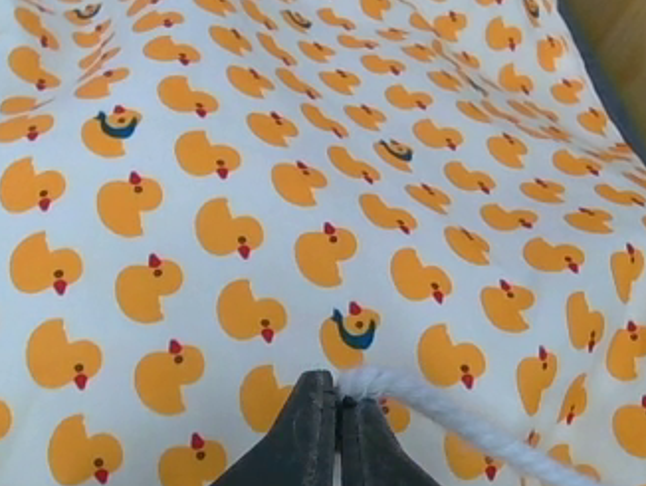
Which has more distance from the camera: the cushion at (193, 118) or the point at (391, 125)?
The point at (391, 125) is further away.

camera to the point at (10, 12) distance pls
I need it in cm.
Looks like 24.3 cm.

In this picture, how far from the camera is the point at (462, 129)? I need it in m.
That's 0.259 m.

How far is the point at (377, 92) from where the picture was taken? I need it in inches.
Roughly 10.5 in from the viewpoint.

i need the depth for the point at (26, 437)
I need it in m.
Roughly 0.167 m from the viewpoint.

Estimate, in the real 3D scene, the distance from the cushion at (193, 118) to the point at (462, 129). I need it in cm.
About 9.6 cm apart.

